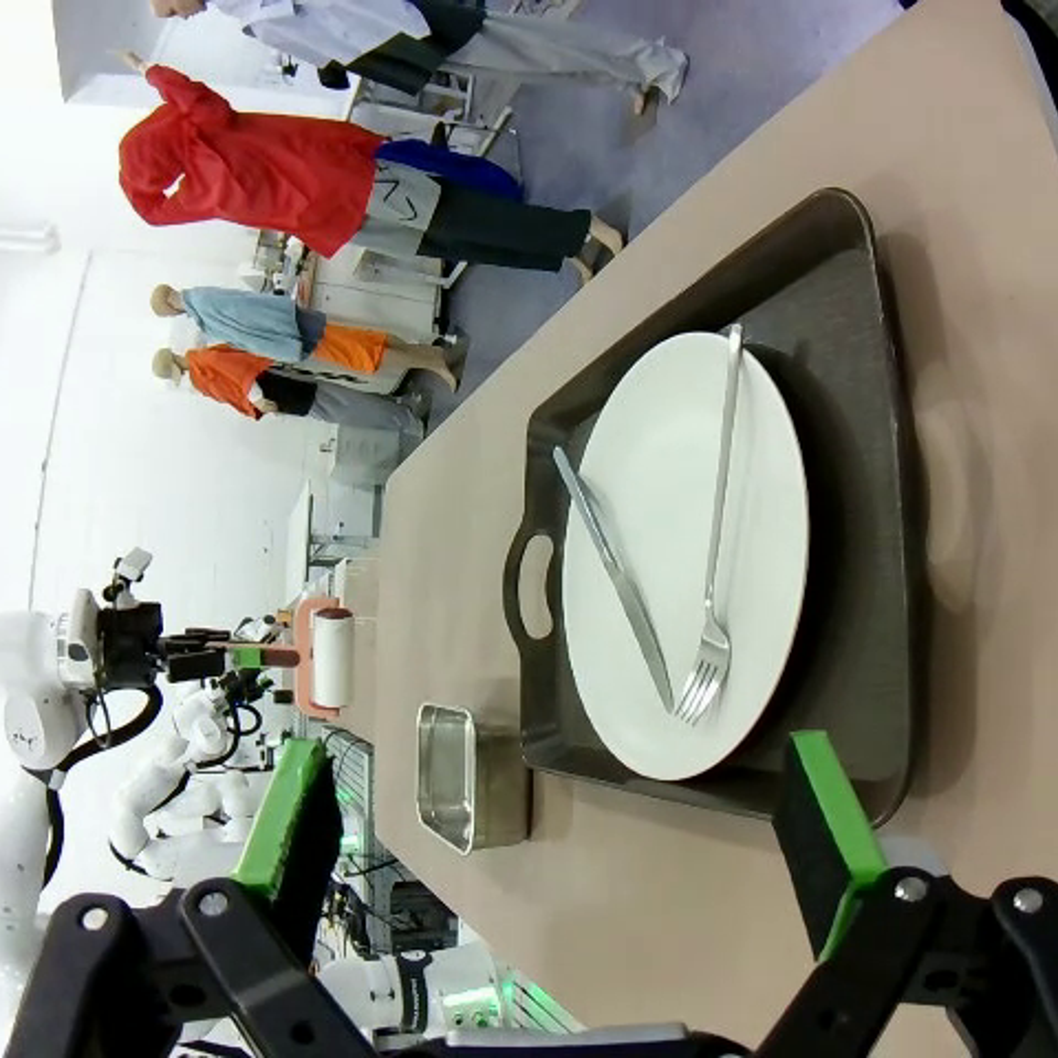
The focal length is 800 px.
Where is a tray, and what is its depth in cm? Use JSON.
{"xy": [805, 292], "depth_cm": 40.0}
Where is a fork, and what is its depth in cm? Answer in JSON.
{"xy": [713, 660], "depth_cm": 42.4}
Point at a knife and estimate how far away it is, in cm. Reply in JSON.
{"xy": [629, 596], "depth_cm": 50.9}
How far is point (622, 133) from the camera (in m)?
2.583
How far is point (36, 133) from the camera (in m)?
2.573
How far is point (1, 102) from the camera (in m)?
2.290
